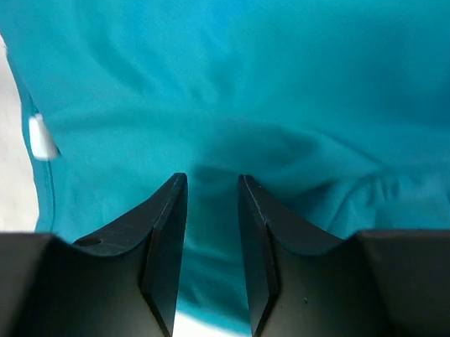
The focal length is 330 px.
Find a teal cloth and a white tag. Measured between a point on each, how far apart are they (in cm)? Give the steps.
Teal cloth: pixel (308, 64), depth ≈ 13.0 cm
White tag: pixel (44, 150), depth ≈ 19.5 cm
Offset in the image plane ≈ 14.2 cm
Depth offset = 19.5 − 13.0 = 6.5 cm
Distance = √(offset in the image plane² + depth offset²) = √(14.2² + 6.5²) = 15.6 cm
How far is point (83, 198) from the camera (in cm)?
19.3
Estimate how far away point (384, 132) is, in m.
0.126
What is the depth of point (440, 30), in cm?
11.1
